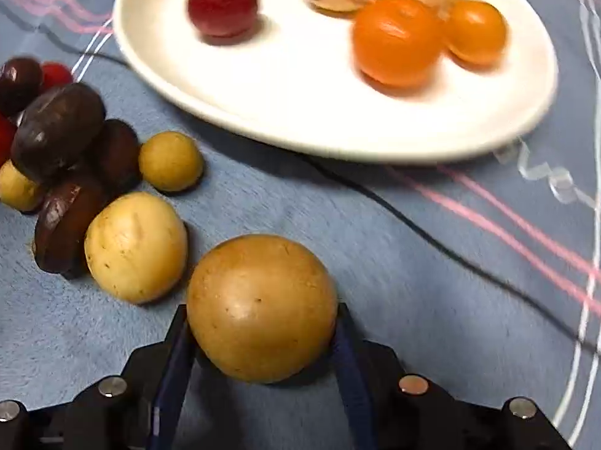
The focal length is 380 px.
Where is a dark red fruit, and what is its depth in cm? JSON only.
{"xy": [223, 4], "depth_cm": 16.5}
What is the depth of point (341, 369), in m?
0.095
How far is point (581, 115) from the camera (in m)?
0.159
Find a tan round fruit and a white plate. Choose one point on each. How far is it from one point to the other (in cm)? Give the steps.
Tan round fruit: at (261, 295), depth ≈ 9.8 cm
White plate: at (288, 88), depth ≈ 17.3 cm
Difference across the image ≈ 8.3 cm
Depth difference = 17.3 - 9.8 = 7.5 cm
Straight-line distance = √(difference across the image² + depth difference²) = √(8.3² + 7.5²) = 11.2 cm
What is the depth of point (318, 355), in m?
0.104
